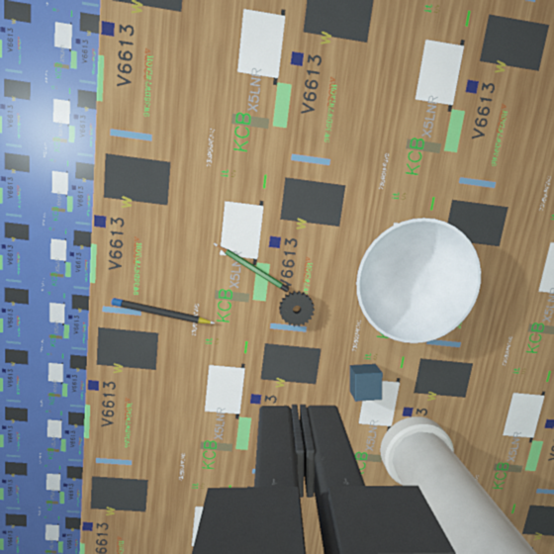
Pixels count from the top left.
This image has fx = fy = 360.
Could you tell me the side and height adjustment to line the gripper up with the pencil located at (253, 268), in m? Return JSON. Count right and up as positive. Answer: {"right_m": -0.032, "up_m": 0.025}
Could you tell me the side and height adjustment to line the gripper up with the bowl located at (418, 280), in m? Return JSON. Count right and up as positive. Answer: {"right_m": 0.167, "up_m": 0.009}
Lateral offset direction of the pen located at (158, 311) relative to the TCP: left or right? Return JSON. Answer: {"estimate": "left"}
In 3D, how far are the fingertips from pixel (169, 59), in m? Return JSON. Answer: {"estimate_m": 0.393}
Distance the end effector must still advance to come level with the block located at (365, 382), in m? Return JSON. Answer: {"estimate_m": 0.271}
Where does pixel (329, 201) sit relative to the end effector, in its frame, along all three axes, in m? Return JSON. Use signs: + is right and up and forward. Answer: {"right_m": 0.057, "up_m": 0.102, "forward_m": 0.292}
Tell me which way, left or right, the TCP should go for the gear located at (300, 314). Return JSON. Answer: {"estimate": "right"}
